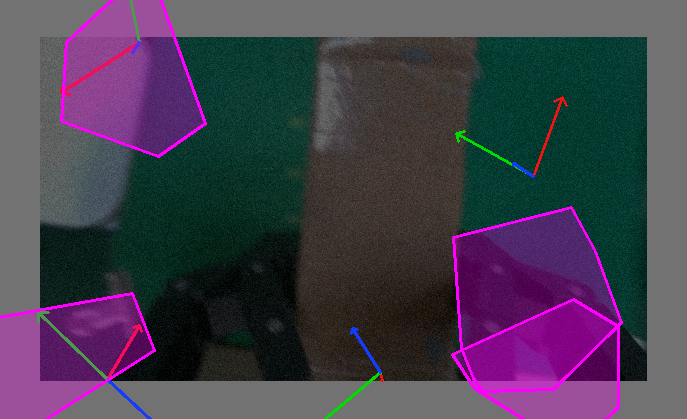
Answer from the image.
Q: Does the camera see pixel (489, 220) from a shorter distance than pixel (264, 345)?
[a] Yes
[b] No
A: b
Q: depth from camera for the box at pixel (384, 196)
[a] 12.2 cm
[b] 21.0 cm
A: a
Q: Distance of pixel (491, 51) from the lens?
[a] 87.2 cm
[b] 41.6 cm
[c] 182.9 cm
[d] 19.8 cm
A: b
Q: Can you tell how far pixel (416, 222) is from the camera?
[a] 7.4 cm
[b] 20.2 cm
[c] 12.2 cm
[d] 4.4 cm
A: c
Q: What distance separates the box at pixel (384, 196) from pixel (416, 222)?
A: 1.3 cm
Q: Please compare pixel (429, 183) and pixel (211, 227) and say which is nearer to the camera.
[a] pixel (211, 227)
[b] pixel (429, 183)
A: b
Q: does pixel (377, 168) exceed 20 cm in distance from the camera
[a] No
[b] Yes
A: a
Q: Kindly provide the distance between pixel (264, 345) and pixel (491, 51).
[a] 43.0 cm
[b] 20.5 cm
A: a
